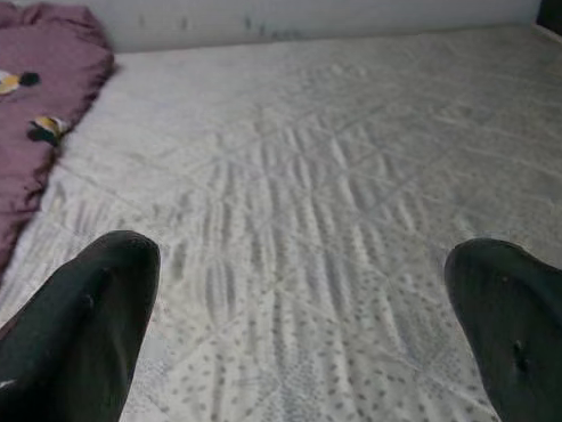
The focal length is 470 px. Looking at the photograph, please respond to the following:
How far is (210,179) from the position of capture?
0.76 m

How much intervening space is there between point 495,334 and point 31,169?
828 millimetres

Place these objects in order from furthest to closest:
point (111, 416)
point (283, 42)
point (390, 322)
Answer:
point (283, 42)
point (390, 322)
point (111, 416)

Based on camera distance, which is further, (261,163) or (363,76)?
(363,76)

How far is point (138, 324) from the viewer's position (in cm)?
9.1

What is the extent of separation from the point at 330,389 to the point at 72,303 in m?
0.42

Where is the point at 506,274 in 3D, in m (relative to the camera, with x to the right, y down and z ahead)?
(0.040, 0.011, 0.082)

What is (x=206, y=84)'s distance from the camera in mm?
1075

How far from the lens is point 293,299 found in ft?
1.78

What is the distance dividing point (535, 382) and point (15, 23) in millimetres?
1397

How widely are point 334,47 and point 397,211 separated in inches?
28.62

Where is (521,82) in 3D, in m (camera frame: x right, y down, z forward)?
(0.524, -0.279, 1.024)

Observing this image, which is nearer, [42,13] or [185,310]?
[185,310]

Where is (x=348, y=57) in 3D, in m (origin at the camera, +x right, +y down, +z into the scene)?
(0.169, -0.388, 1.193)

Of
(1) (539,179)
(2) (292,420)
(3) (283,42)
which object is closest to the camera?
(2) (292,420)

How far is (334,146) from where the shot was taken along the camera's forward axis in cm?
83.0

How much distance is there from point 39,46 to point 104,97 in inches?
9.74

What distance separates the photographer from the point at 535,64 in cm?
110.1

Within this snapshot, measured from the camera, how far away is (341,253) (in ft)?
1.98

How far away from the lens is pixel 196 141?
86.1 centimetres

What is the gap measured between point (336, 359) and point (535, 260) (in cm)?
41.6

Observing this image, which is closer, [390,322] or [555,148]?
[390,322]

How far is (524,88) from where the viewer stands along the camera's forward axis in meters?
1.00
